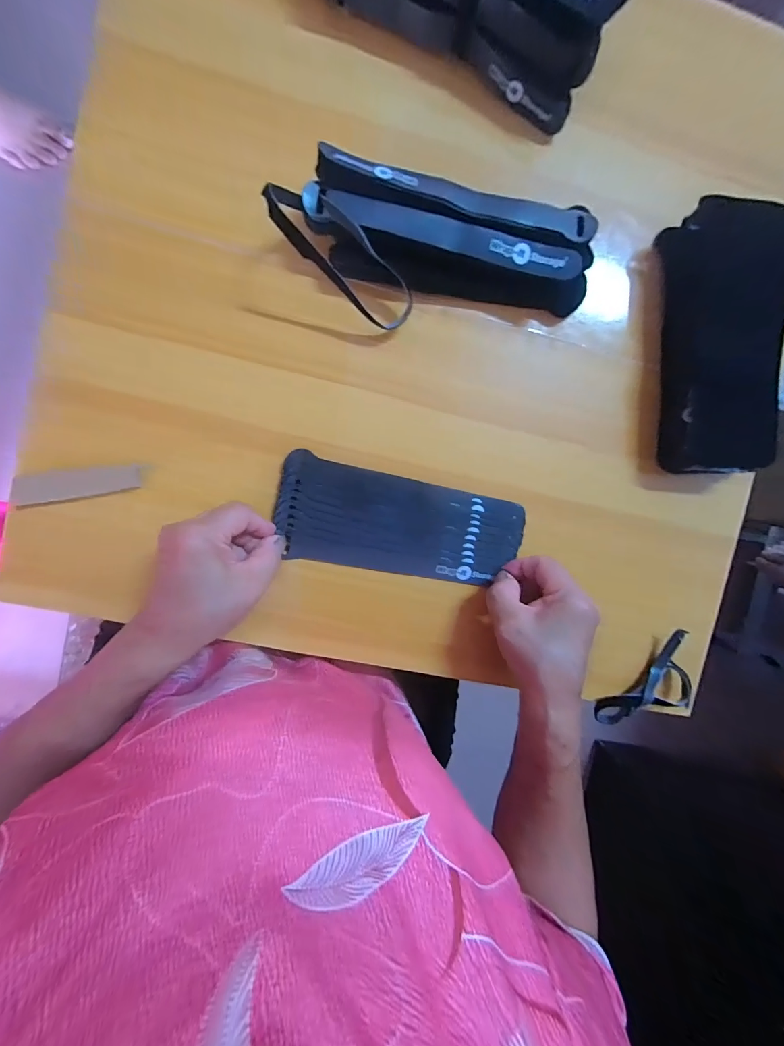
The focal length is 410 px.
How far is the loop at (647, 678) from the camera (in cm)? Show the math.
Edge pixels: (594, 717), (687, 634)
True span: about 11.0 cm
Span in pixels = sqrt((687 - 594)^2 + (717 - 634)^2) = 125 px
Distance = focal length * true span / span in pixels = 410 * 11.0 / 125 = 36.1 cm
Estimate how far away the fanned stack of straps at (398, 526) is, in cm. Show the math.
Edge pixels: (276, 496), (516, 557)
True span: about 20.1 cm
Span in pixels = sqrt((516 - 276)^2 + (557 - 496)^2) = 248 px
Distance = focal length * true span / span in pixels = 410 * 20.1 / 248 = 33.2 cm
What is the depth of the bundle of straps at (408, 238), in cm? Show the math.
Edge pixels: (268, 216), (586, 293)
True span: about 24.1 cm
Span in pixels = sqrt((586 - 268)^2 + (293 - 216)^2) = 327 px
Distance = focal length * true span / span in pixels = 410 * 24.1 / 327 = 30.2 cm
